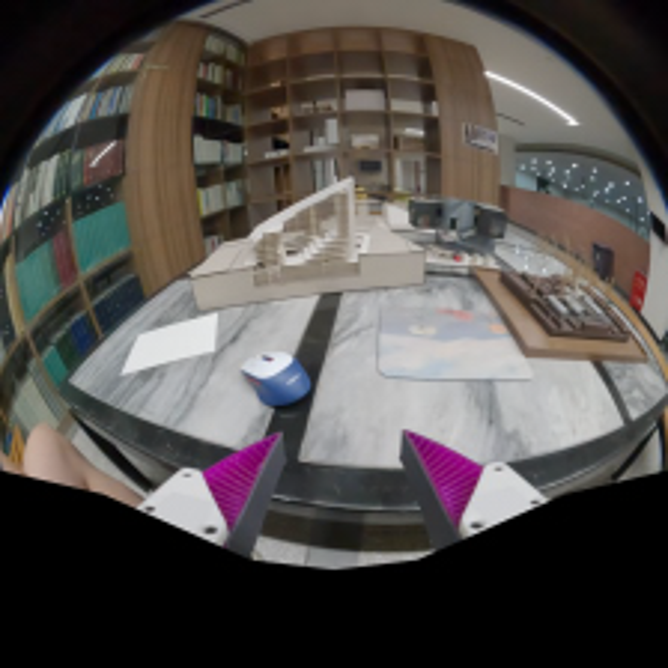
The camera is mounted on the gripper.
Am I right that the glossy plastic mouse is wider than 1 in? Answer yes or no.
yes

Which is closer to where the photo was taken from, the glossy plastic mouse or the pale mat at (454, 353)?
the glossy plastic mouse

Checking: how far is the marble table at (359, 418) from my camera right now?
~11.6 in

